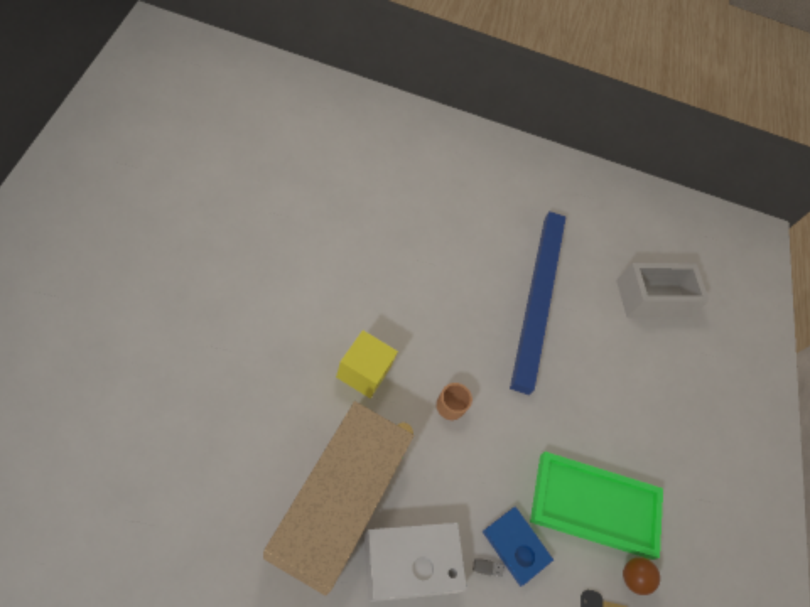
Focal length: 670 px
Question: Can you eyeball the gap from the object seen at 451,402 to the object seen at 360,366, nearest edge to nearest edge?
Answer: 6.8cm

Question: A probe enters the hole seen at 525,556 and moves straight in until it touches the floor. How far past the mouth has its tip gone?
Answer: 1.0cm

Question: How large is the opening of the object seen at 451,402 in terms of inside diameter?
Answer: 3.2cm

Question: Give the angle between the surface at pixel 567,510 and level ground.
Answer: 1°

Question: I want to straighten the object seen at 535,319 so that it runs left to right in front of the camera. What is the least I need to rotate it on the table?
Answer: 75°

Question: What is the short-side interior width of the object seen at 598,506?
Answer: 6.7cm

